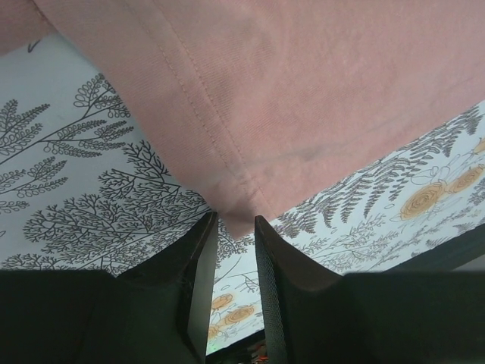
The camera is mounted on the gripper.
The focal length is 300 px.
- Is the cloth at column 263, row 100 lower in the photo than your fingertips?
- No.
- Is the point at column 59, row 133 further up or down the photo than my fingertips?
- Up.
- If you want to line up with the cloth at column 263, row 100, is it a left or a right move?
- Right.
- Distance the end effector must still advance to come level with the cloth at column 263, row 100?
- 0.7 inches.
